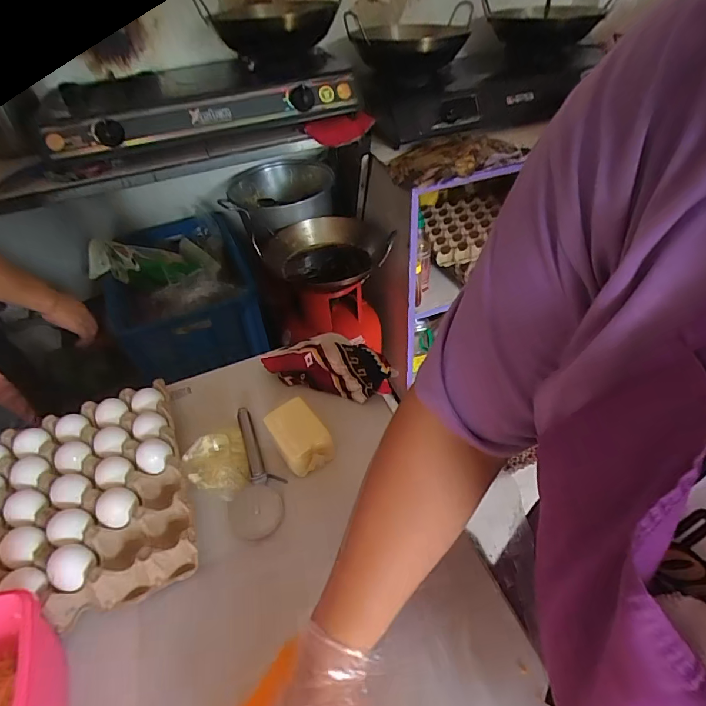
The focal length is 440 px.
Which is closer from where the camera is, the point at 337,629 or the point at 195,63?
the point at 337,629

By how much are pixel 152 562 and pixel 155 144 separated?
822 mm

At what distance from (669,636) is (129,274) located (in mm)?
1315

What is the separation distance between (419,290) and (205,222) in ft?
2.21

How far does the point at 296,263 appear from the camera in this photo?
1.19 m

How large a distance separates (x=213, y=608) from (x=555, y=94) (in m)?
1.46

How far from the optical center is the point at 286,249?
1.22 meters

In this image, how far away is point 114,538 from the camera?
18.68 inches

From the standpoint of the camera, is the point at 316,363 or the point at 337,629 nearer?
the point at 337,629

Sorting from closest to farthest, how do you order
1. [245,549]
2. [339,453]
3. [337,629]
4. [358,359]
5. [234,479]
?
1. [337,629]
2. [245,549]
3. [234,479]
4. [358,359]
5. [339,453]

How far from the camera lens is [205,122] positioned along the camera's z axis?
930 millimetres

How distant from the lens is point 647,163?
0.17 meters

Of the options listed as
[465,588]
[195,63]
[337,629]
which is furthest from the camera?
[195,63]

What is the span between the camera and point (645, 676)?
0.428ft

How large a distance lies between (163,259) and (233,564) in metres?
1.03

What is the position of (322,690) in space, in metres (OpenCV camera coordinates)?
(-0.022, 0.248, 0.320)

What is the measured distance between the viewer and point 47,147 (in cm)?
84.3

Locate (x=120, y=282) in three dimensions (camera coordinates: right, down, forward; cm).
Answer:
(-62.1, -18.8, 116.6)

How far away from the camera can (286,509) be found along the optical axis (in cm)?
51.6

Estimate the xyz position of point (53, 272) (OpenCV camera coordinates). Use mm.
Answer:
(-845, -226, 1227)

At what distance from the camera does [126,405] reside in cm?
59.2

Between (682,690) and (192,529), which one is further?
(192,529)

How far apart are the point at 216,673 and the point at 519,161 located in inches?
44.87
